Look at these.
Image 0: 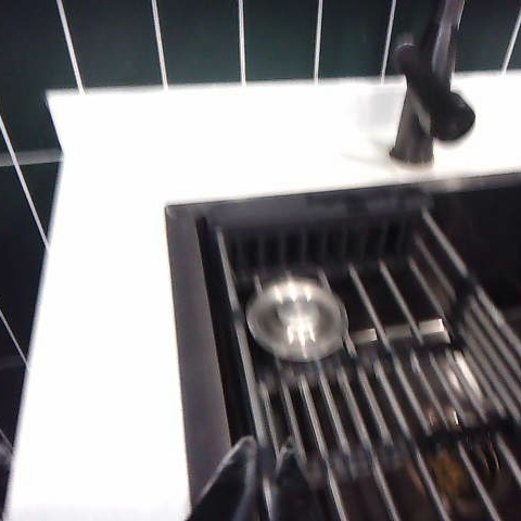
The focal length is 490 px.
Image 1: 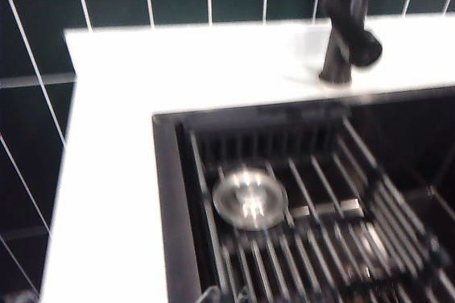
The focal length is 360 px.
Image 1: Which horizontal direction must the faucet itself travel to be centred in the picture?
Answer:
Left
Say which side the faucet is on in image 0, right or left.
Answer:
Right
